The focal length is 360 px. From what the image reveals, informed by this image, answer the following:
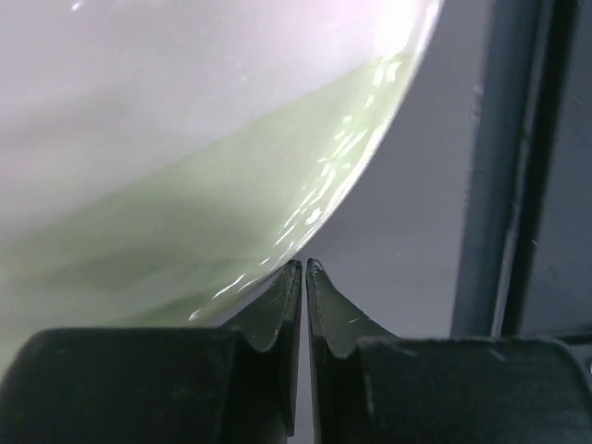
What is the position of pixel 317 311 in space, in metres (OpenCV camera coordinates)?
(0.004, 0.023, 0.094)

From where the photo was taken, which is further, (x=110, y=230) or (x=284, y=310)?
(x=110, y=230)

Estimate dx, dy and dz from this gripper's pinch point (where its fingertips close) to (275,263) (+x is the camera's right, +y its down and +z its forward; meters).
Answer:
(-0.012, -0.002, 0.007)

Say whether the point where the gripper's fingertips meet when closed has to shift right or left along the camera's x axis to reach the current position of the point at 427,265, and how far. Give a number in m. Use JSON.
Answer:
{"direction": "right", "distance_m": 0.063}

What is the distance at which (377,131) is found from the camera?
153 millimetres

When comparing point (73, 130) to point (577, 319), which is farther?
point (577, 319)

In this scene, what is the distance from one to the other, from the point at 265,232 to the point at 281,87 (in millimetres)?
57

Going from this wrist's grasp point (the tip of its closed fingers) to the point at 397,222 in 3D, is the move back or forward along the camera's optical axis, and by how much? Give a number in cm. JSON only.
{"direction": "forward", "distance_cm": 2.4}

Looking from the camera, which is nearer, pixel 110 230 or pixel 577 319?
pixel 110 230

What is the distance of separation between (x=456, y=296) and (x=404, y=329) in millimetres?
33

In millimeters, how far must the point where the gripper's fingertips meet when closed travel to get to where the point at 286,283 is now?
32

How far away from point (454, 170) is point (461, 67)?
0.046 metres

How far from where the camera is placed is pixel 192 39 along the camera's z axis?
12.7 cm

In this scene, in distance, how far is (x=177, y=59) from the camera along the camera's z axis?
0.423ft

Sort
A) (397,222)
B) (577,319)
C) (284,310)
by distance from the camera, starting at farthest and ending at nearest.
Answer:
1. (577,319)
2. (397,222)
3. (284,310)

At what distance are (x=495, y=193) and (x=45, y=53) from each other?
0.197 meters

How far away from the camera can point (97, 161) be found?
5.34 inches

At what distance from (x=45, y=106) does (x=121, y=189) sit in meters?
0.037

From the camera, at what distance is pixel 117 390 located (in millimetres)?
31

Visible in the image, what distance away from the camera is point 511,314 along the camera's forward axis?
198 mm

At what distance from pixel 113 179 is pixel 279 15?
0.286 ft

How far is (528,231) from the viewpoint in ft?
0.607

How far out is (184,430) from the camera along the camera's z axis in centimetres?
2.9

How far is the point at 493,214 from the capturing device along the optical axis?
180 millimetres

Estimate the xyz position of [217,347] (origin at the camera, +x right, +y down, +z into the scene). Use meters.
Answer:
(-0.008, 0.013, 0.037)

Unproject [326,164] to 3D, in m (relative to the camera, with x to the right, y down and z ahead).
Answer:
(0.011, -0.024, 0.148)

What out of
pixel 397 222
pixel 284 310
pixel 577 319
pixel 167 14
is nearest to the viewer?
pixel 284 310
